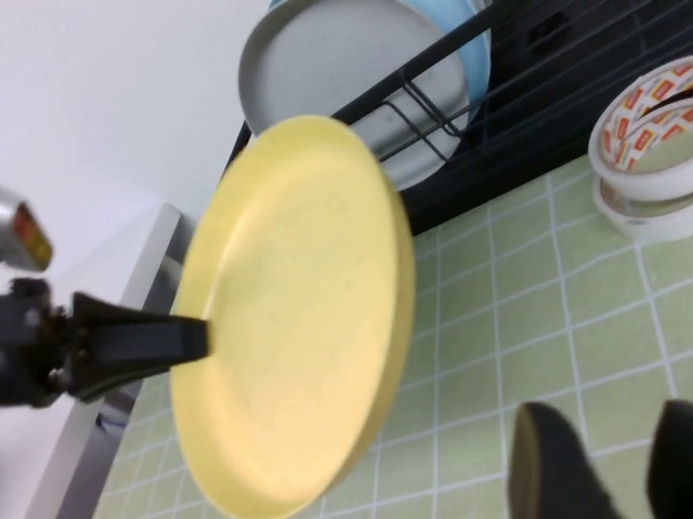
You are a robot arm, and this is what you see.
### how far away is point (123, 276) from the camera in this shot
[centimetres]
94.5 centimetres.

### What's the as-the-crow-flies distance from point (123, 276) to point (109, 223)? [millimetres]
132 millimetres.

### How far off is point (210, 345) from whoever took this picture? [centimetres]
42.0 centimetres.

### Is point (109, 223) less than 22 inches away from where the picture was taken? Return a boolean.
False

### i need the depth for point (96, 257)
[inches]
42.5 inches.

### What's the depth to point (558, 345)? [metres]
0.389 metres.

